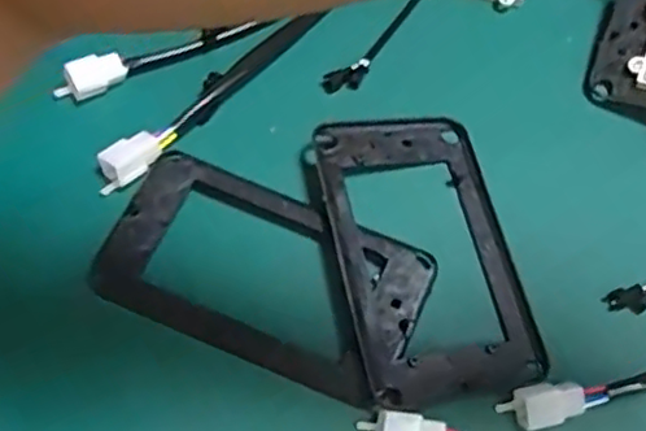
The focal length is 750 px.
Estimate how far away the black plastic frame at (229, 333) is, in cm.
36.7
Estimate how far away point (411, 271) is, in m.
0.365
